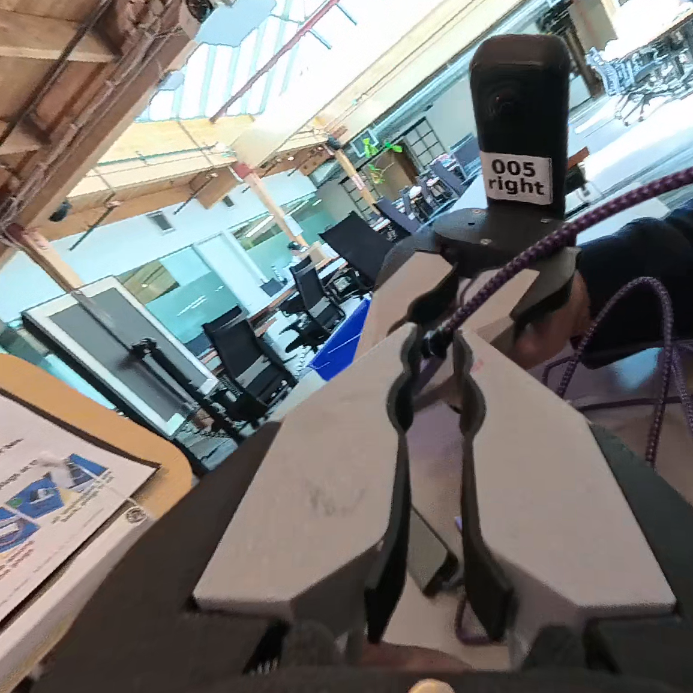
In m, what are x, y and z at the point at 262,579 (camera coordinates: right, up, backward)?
(-0.011, -0.032, -0.068)

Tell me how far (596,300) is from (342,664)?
0.31 metres

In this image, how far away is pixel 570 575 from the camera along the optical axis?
6.1cm

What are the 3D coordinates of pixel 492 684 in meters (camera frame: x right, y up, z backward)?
(0.016, -0.036, -0.048)

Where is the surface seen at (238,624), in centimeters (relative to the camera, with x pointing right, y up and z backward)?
(-1.3, -3.6, -6.3)

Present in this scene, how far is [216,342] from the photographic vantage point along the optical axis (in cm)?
319.8

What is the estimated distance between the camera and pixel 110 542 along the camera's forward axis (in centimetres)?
36.3

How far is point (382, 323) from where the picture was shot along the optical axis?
20.1cm

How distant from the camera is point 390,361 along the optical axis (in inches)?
4.47

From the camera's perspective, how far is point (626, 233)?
301 mm

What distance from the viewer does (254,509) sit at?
80mm

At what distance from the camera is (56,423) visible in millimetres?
445

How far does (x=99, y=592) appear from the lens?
0.232 ft
